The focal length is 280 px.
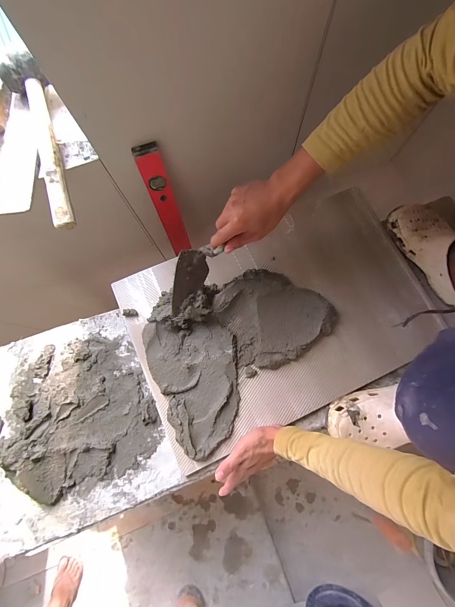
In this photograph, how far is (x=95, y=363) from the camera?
548mm

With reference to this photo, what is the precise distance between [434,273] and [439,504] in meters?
0.43

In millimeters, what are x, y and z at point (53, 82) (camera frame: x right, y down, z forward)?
(-228, -290, 361)

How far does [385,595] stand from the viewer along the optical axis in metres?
1.05

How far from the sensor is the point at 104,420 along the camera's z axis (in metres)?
0.53

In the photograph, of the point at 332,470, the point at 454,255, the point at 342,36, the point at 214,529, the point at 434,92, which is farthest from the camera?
the point at 214,529

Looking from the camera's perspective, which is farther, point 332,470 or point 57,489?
point 57,489

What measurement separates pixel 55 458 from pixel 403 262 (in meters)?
0.79

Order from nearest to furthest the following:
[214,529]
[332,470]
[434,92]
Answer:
[434,92] → [332,470] → [214,529]

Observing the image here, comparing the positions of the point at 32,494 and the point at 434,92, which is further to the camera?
the point at 32,494

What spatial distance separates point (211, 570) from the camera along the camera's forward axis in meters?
1.14

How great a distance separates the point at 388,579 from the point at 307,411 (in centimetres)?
112.8

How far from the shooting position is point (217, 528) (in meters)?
1.18

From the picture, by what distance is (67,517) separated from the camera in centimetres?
49.2

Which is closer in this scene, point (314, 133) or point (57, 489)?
point (314, 133)

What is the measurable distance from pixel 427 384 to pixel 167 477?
0.47 metres

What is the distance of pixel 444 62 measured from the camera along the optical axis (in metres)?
0.28

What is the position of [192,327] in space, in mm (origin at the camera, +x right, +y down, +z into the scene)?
(-69, 47, 543)

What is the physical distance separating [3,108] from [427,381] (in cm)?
75.6

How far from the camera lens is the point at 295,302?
55.1 cm

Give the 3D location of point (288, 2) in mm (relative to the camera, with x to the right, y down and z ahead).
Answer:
(88, -436, 397)

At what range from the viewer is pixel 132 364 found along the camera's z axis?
1.813 feet

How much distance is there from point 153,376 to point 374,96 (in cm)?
53.8
